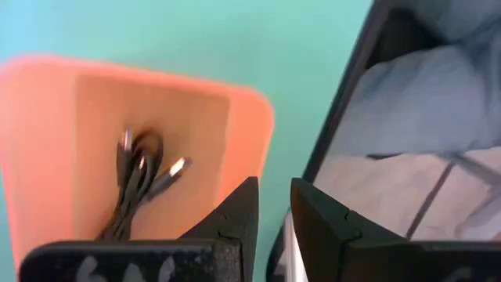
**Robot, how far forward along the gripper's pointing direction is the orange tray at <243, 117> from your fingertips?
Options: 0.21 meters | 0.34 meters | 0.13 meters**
0.13 meters

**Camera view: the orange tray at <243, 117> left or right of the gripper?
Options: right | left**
left

